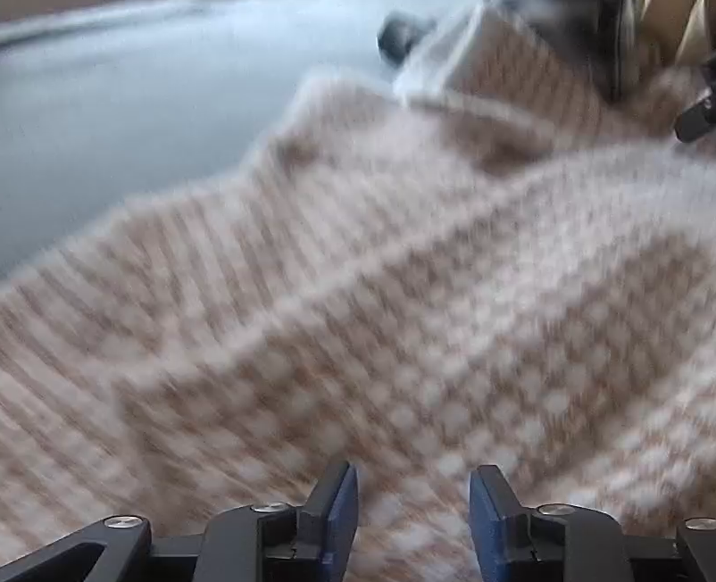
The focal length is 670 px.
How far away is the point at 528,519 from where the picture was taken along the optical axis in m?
0.102

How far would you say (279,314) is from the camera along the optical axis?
0.714 feet

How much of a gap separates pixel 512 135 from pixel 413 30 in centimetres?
22.7

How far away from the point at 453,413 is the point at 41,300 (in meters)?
0.169

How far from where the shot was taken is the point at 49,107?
48.5 cm

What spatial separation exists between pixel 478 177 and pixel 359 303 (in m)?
0.126

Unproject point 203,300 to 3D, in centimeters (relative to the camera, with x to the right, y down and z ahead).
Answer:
(-5.7, 0.3, 24.2)

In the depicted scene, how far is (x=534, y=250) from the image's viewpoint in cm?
25.2

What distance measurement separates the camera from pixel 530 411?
0.614 feet

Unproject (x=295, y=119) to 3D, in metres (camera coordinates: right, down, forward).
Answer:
(-0.036, -0.097, 0.367)

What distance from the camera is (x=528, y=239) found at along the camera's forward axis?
258mm

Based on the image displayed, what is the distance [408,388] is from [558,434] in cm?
4.6

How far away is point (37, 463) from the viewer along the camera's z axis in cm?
18.2

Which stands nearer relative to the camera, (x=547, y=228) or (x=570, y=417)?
(x=570, y=417)

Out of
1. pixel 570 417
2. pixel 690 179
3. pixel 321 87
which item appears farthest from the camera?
pixel 321 87

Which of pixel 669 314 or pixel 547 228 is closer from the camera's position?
pixel 669 314

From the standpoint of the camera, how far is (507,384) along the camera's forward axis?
19.4cm
